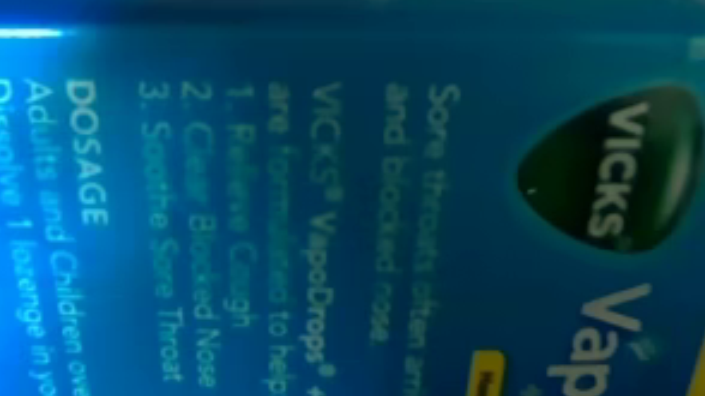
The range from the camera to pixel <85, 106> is 0.044 m.
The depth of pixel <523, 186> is 0.049 m.
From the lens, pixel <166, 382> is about 0.057 m away.
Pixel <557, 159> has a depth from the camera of 0.048 m.
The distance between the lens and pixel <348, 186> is 0.048 m.
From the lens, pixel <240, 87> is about 0.044 m away.
